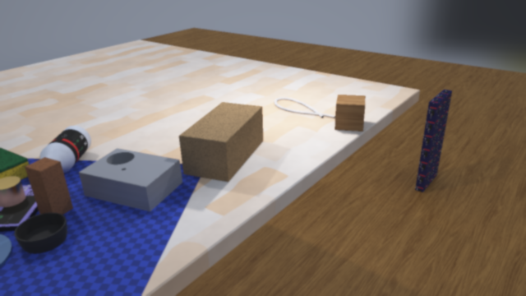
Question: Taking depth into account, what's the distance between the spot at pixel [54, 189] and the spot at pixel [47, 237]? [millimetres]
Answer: 79 mm.

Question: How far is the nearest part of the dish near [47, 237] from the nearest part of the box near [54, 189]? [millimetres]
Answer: 14 mm.

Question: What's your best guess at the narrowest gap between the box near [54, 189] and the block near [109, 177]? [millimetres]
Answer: 31 mm.

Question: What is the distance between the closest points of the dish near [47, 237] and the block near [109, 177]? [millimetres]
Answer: 69 mm.

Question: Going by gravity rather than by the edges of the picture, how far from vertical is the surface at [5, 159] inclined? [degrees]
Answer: 90 degrees.

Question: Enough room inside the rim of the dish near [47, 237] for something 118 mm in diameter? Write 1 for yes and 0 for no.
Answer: 0

